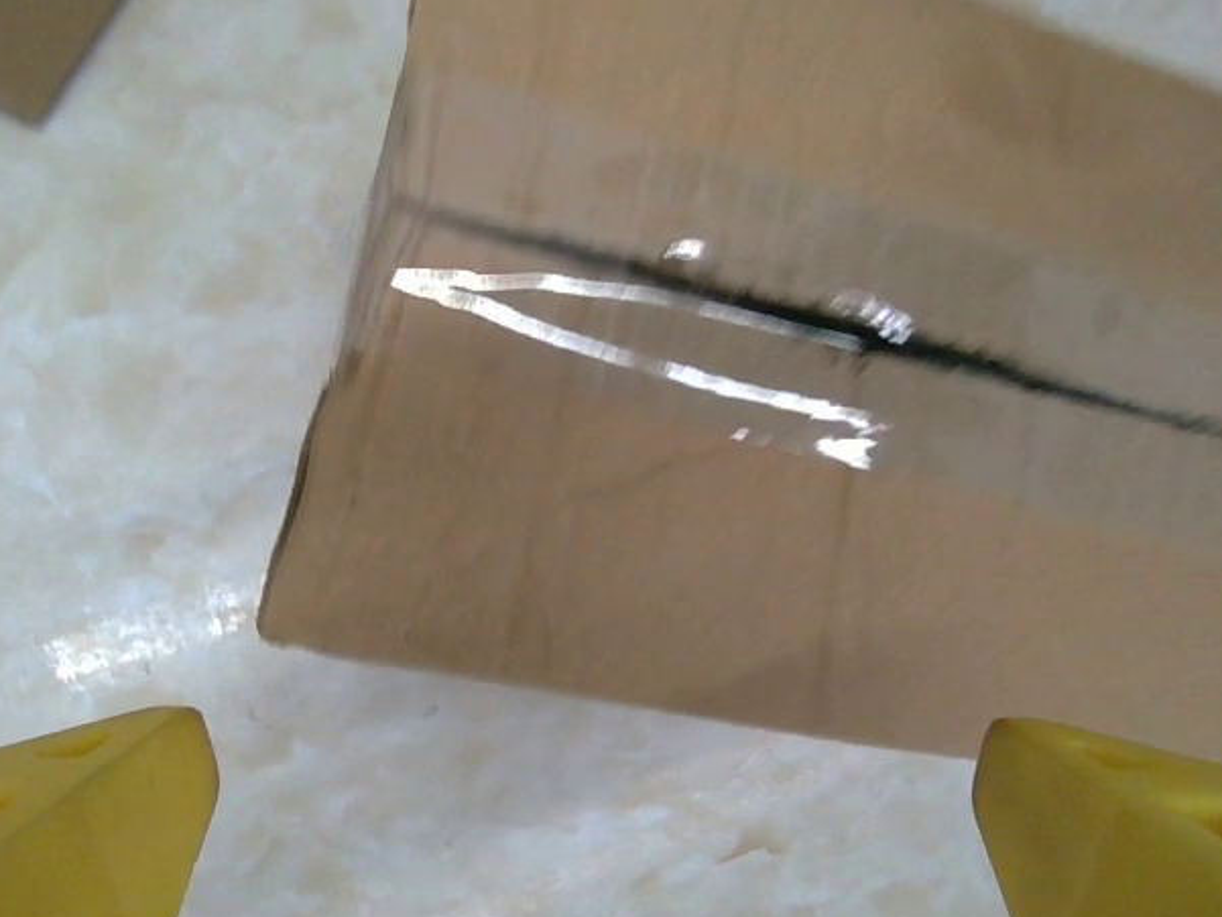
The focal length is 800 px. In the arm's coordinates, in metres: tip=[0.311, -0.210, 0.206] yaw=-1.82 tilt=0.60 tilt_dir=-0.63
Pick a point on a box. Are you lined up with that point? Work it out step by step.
Box: at (726, 226)
Spot straight below the gripper: (459, 611)
Offset right in the image ≈ 0.031 m
Offset up in the image ≈ 0.078 m
Image right, in the arm's axes = (cos(yaw), sin(yaw)) = (cos(-1.82), sin(-1.82)) = (-0.247, -0.969)
Image up, in the arm's axes = (-sin(yaw), cos(yaw)) = (0.969, -0.247)
Move = offset right · image right + offset up · image up = 0.031 · (-0.247, -0.969) + 0.078 · (0.969, -0.247) = (0.068, -0.049) m
Target = tip + move = (0.311, -0.210) + (0.068, -0.049) = (0.379, -0.259) m
Length of the move = √(0.068² + (-0.049)²) = 0.084 m
Lined up (within 0.02 m)? 0.084 ≥ 0.02, so no
